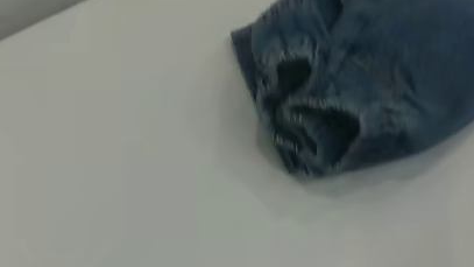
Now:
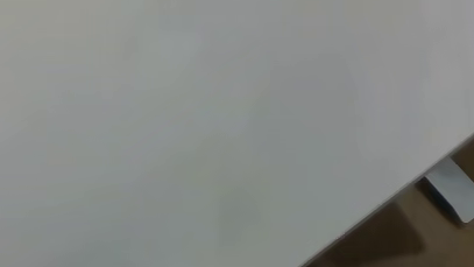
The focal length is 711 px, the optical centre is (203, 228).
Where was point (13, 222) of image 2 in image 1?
out of view
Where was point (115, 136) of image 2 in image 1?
out of view
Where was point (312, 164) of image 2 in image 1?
out of view
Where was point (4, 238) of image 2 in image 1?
out of view
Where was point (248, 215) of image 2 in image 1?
out of view
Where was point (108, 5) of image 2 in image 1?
out of view
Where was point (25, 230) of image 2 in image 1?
out of view
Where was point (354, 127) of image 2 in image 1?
out of view
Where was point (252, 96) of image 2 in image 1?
out of view
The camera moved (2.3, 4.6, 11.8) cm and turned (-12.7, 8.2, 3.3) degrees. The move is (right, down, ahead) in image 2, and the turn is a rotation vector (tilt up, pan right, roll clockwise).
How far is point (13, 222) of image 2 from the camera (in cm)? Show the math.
Match in image 1: out of view, so can't triangulate
Estimated depth ≈ 36.6 cm
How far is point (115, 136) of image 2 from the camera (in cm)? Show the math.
Match in image 1: out of view, so can't triangulate
Estimated depth ≈ 38.4 cm
